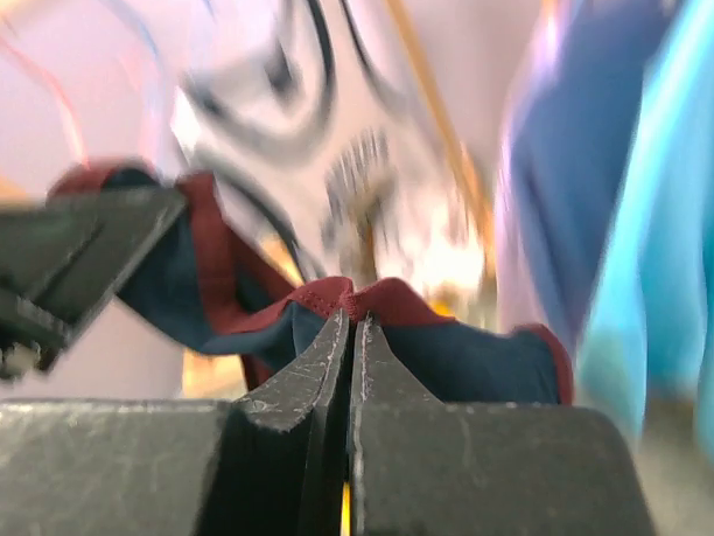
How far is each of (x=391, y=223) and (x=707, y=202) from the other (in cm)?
48.4

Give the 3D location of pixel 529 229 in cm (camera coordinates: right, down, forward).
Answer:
(11.6, -2.6, 30.4)

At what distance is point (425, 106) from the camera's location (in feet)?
2.337

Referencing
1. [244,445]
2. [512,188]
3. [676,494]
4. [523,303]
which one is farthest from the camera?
[676,494]

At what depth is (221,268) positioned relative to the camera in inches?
9.03

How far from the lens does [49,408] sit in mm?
34

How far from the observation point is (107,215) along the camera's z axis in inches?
8.41

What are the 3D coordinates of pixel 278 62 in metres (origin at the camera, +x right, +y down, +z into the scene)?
(-0.088, -0.230, 0.512)

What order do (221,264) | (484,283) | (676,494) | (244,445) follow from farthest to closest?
(484,283), (676,494), (221,264), (244,445)

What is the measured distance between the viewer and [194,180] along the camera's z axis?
23.5 cm

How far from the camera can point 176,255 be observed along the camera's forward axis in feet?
0.747

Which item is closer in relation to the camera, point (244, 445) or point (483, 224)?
point (244, 445)

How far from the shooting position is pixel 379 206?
0.711m

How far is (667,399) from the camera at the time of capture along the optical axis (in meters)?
0.488

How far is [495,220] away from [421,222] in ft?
1.191

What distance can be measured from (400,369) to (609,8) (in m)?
0.301

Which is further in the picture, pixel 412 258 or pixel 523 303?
pixel 412 258

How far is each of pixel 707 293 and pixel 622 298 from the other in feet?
0.267

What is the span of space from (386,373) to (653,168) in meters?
0.174

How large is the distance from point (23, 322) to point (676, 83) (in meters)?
0.281

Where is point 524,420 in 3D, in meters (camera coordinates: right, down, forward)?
(0.012, 0.011, 0.032)

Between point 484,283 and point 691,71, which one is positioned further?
point 484,283

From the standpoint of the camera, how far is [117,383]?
2.520ft
